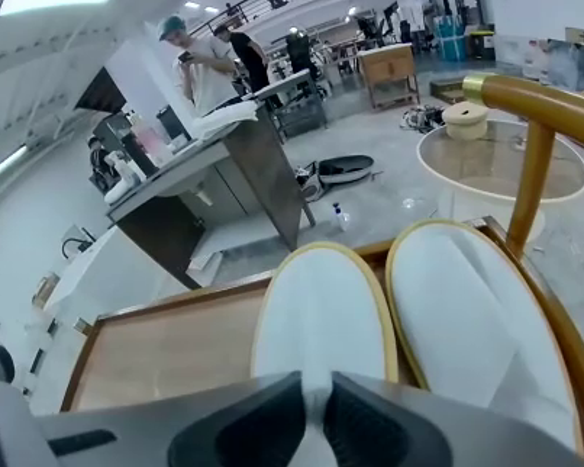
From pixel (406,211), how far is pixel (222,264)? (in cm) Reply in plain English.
The distance of pixel (406,211) from pixel (222,264) is about 124.8 cm.
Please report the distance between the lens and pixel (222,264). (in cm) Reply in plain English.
Looking through the camera, pixel (222,264) is about 152.2 cm away.
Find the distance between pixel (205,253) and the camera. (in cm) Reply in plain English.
The estimated depth of pixel (205,253) from the camera is 131.9 cm.
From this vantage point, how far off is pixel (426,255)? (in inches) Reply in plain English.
Looking through the camera, pixel (426,255) is about 5.7 in away.
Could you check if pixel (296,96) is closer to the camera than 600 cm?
yes
